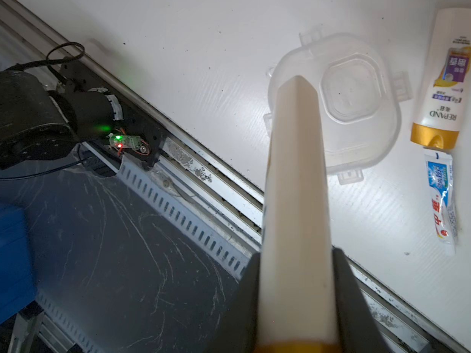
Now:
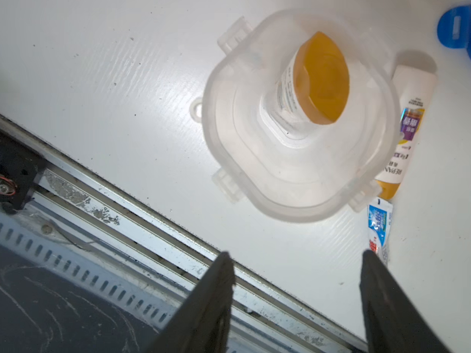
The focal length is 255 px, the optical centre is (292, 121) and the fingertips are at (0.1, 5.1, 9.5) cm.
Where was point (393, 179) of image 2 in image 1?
[448, 125]
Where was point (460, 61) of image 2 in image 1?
out of view
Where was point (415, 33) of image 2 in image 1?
out of view
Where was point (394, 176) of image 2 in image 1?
[449, 122]
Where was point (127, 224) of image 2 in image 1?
[217, 181]
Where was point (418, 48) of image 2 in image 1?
out of view
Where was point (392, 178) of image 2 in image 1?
[447, 124]
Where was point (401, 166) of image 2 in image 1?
[455, 111]
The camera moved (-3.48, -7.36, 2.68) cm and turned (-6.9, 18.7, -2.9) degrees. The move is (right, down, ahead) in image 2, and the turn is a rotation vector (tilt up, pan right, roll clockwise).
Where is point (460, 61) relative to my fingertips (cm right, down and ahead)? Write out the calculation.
Match in image 1: out of view, so can't triangulate
Depth by eye ≈ 24.3 cm
Right of the camera ≈ 16.0 cm
Down from the camera ≈ -5.3 cm
Offset = (right, down, depth) - fingertips = (16.0, -5.3, 24.3) - (0.1, 5.1, 9.5) = (15.9, -10.4, 14.8) cm
If I closed now, would that point be between the fingertips? no
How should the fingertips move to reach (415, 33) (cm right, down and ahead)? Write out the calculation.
Match in image 1: out of view, so can't triangulate
Depth by eye ≈ 23.4 cm
Right of the camera ≈ 11.2 cm
Down from the camera ≈ -7.5 cm
Offset = (right, down, depth) - fingertips = (11.2, -7.5, 23.4) - (0.1, 5.1, 9.5) = (11.1, -12.6, 13.9) cm
If I closed now, would that point be between the fingertips? no
